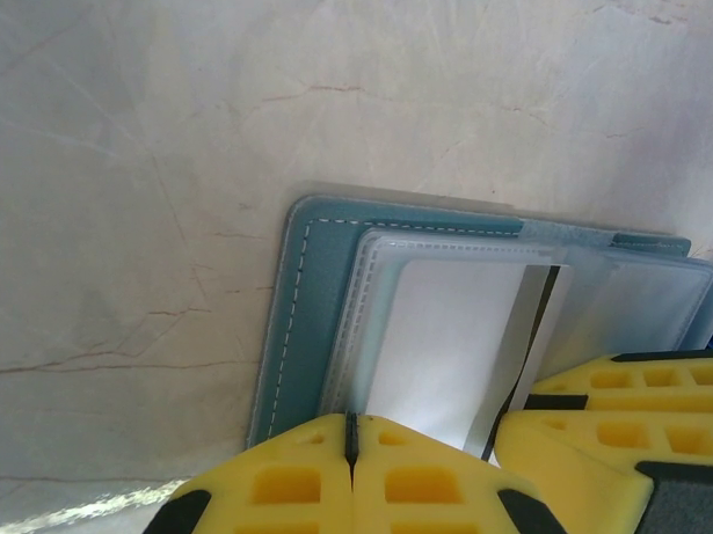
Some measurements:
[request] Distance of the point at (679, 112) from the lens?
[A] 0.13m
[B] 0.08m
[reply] A
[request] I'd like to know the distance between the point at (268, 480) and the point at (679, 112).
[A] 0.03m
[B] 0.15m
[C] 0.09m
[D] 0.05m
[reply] B
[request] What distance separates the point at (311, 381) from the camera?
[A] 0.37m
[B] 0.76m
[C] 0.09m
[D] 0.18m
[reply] C
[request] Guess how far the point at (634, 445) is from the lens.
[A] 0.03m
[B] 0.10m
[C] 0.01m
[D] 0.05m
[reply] B
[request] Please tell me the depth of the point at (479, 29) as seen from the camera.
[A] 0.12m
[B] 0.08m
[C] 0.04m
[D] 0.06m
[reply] B
